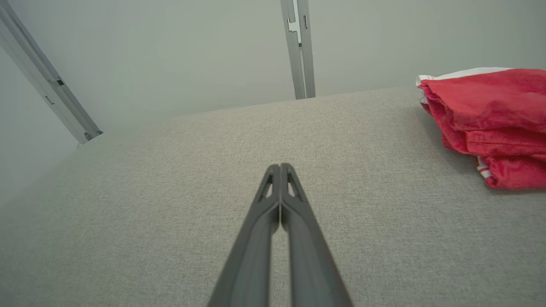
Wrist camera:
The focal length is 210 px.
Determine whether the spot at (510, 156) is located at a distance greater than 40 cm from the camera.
No
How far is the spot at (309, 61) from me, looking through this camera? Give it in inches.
Roughly 27.7 in
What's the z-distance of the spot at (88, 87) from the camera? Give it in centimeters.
Roughly 89.0 cm
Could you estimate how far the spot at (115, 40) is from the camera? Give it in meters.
Roughly 0.743 m
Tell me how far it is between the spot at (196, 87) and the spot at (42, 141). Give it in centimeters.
Roughly 62.3 cm
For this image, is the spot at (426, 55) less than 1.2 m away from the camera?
Yes
